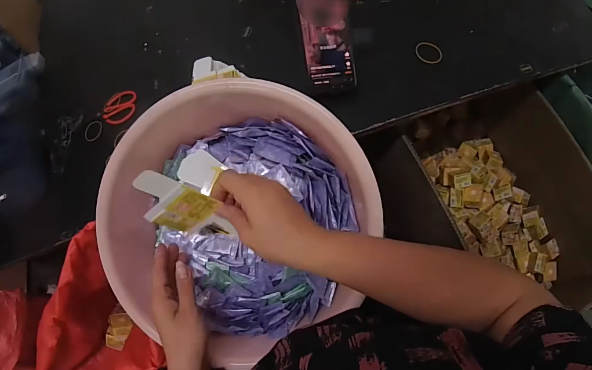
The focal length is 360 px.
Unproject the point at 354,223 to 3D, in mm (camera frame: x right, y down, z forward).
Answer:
(72, 46, 431)

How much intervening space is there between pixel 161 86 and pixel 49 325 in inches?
19.70

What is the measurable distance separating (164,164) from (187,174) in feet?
0.14

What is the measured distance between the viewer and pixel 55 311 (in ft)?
1.57

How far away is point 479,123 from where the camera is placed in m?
0.84

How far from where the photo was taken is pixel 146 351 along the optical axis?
0.50 meters

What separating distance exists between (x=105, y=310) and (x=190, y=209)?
16.62 inches

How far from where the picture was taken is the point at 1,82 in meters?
0.63

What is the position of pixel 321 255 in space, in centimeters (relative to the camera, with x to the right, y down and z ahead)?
(2.4, 6.5, 32.4)

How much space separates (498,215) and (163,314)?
76.3 centimetres

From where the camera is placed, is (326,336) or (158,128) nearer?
(326,336)

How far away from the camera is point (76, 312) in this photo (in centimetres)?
52.0

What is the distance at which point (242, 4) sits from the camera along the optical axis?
2.198 feet

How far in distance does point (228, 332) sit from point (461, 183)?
64.4cm

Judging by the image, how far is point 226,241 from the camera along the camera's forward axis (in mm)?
472

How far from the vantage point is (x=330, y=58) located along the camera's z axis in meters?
0.52

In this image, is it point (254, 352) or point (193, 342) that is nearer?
point (193, 342)

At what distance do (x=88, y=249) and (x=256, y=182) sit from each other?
13.81 inches

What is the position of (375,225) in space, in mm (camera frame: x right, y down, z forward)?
(89, 45, 392)

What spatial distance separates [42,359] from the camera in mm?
505

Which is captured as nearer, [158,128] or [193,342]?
[193,342]
